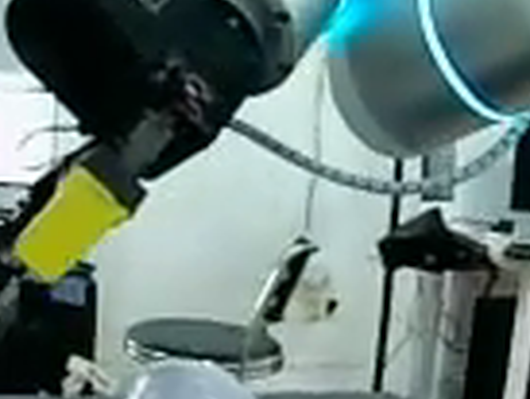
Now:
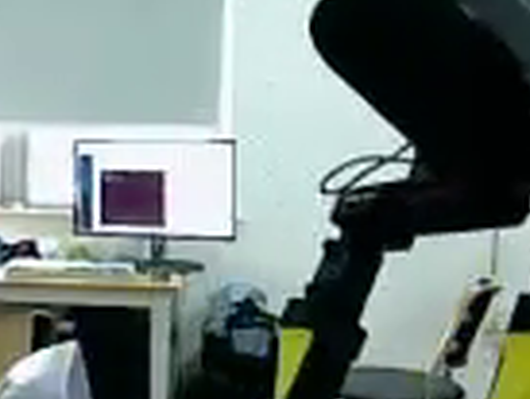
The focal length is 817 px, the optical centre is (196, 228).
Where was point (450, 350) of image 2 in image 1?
[268, 306]
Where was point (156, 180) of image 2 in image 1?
out of view
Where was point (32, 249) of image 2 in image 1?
out of view
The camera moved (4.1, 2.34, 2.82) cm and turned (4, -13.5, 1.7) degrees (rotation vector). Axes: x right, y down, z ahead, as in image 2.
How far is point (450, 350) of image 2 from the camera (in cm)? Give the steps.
Same point in image 1: (268, 306)
Lens distortion: too large to triangulate
Depth: about 161.8 cm
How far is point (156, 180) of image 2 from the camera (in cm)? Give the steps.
Same point in image 1: out of view, so can't triangulate
Depth: about 280.0 cm
